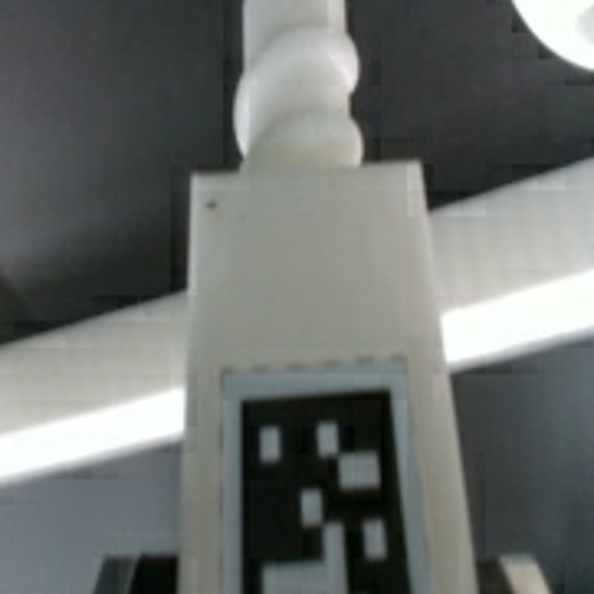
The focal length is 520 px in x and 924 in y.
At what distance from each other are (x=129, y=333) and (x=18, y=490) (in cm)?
14.0

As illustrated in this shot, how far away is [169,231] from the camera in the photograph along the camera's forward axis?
22.1 cm

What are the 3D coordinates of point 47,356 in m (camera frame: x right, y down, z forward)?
(-0.119, 0.016, 0.244)

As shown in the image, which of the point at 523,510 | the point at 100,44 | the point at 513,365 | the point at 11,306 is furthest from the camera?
the point at 523,510

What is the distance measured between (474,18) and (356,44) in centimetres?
3.9

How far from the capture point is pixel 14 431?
9.24 inches

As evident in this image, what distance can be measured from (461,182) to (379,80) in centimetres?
4.7

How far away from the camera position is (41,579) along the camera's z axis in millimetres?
387

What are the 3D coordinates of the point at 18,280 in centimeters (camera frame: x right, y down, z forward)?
(-12.6, -0.4, 23.2)

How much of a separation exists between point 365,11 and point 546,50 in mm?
65

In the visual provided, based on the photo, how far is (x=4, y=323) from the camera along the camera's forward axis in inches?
9.61

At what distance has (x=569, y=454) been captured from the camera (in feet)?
1.033

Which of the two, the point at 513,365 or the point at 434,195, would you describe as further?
the point at 513,365

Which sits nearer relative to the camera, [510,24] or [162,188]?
[510,24]

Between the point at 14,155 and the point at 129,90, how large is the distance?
5.2cm

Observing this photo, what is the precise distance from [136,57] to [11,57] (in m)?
0.044

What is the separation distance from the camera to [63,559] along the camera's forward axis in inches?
14.64

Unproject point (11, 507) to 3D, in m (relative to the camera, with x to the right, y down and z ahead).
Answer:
(-0.185, 0.077, 0.330)

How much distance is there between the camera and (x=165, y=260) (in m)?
0.229

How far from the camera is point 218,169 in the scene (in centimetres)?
20.5

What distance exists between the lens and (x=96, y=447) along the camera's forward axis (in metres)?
0.239

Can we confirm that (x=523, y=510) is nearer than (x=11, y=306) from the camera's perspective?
No

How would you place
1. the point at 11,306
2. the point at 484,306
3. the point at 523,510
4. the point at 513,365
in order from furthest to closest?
the point at 523,510 > the point at 513,365 > the point at 11,306 > the point at 484,306
